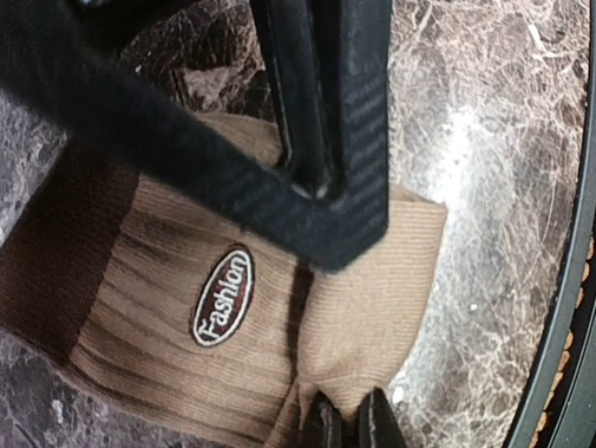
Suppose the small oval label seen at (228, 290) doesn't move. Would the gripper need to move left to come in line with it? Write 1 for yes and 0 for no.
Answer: 1
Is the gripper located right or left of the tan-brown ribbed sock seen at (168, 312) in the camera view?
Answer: right
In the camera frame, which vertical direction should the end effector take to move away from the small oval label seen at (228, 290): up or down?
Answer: down
